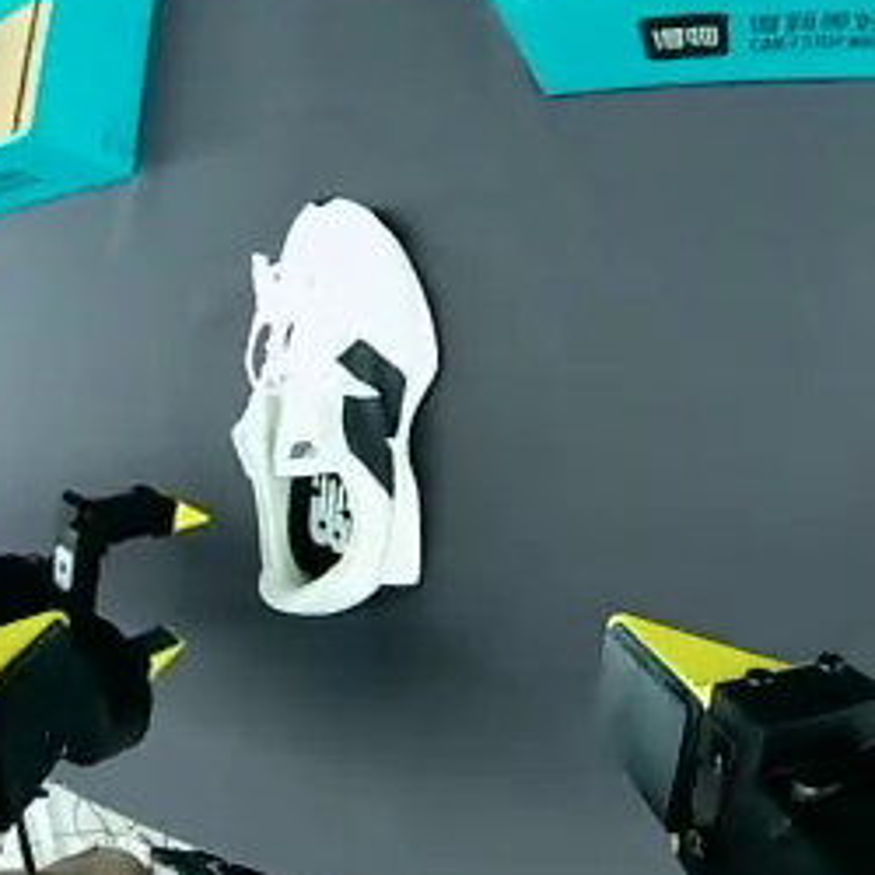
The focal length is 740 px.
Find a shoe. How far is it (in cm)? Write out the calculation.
Position in the image: (344, 358)
Endpoints: (317, 615), (349, 200)
Apparent span = √((349 - 317)² + (615 - 200)²) = 416 px
True span ≈ 28.8 cm
Depth = focal length · true span / apparent span = 740 · 28.8 / 416 = 51.2 cm
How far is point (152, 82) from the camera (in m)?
0.690
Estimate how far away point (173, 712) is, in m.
0.616
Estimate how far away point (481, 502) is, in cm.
50.2
